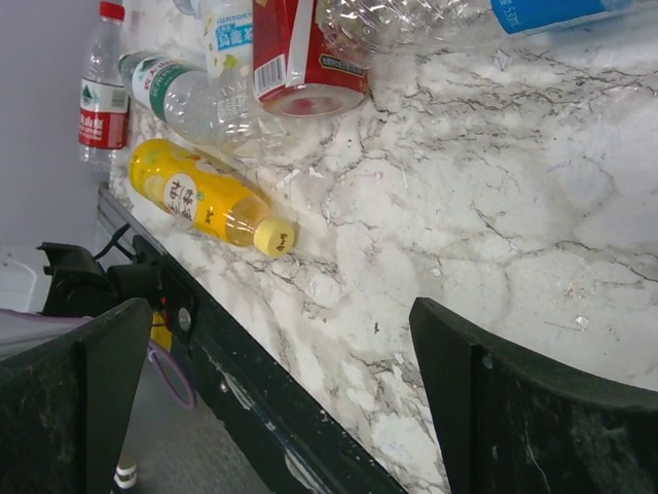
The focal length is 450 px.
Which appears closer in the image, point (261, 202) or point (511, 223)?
point (511, 223)

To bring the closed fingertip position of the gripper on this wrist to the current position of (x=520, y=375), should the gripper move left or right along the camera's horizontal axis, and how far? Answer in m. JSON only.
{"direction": "right", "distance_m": 0.052}

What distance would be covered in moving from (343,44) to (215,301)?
31.5 cm

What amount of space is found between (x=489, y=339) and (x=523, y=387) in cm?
2.8

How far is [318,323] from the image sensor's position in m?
0.363

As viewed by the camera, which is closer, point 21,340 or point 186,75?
point 186,75

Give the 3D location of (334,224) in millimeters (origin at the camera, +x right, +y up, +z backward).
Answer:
(4, 17, -343)

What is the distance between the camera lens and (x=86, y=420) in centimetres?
9.9

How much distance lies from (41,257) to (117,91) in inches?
10.61

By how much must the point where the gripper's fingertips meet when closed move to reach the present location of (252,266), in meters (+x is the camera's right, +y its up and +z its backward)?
(-0.057, 0.001, -0.278)

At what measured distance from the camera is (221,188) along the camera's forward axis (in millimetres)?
380

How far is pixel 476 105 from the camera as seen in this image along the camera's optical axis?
25.5cm

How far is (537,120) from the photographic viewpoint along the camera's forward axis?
23.3 centimetres

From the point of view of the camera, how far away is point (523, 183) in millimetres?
240

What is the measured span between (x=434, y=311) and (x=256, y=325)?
1.060 feet

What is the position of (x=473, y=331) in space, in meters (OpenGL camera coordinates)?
(0.035, -0.020, -0.110)

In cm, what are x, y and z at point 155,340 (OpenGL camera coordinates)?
(-24.1, -12.9, -60.2)

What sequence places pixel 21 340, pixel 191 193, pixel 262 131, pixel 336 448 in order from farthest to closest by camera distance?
pixel 21 340 > pixel 191 193 > pixel 336 448 > pixel 262 131

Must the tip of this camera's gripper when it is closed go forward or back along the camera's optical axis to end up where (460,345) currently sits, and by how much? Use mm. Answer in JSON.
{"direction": "back", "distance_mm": 43}

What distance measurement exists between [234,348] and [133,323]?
34.6cm

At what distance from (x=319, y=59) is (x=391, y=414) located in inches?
9.40

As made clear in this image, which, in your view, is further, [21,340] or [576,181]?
[21,340]

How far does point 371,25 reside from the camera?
0.883 ft

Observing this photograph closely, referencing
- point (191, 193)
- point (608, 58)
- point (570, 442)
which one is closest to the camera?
point (570, 442)

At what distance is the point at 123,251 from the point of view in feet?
2.011

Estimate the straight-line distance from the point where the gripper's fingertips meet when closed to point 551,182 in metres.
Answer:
0.160

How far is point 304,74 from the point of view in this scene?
26.5cm
